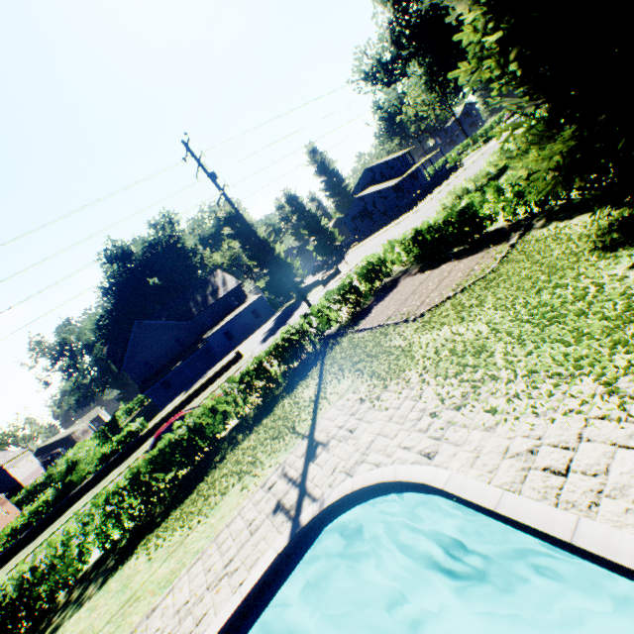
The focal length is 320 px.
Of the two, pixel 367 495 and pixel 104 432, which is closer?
pixel 367 495

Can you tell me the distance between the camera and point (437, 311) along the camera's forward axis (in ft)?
33.5

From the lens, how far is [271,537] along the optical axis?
20.9 feet

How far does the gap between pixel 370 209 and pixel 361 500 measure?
53984 mm

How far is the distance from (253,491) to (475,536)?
5354mm

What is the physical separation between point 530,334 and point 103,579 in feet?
45.3

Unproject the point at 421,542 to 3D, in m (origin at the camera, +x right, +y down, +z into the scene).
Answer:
(2.03, 4.37, 6.15)

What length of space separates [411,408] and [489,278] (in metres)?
5.25

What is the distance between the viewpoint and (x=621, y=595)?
11.0 ft

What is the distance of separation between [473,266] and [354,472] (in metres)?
8.72

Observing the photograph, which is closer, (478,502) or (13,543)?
(478,502)

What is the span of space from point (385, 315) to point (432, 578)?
8807mm

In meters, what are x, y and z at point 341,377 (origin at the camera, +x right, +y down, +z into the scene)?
(0.84, 2.10, 10.91)

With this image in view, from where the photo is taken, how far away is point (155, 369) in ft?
145

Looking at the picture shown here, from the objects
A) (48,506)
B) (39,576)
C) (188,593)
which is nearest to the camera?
(188,593)

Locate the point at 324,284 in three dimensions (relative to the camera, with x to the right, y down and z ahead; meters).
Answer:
(0.82, -3.55, 34.94)

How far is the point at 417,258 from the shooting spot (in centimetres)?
1623

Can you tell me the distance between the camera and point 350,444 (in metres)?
7.31

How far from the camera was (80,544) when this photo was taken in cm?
1054

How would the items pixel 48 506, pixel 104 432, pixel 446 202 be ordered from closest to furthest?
pixel 446 202 → pixel 48 506 → pixel 104 432

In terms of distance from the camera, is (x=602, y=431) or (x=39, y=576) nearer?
(x=602, y=431)

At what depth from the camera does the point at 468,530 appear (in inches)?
207

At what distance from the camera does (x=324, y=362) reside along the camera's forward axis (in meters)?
13.4
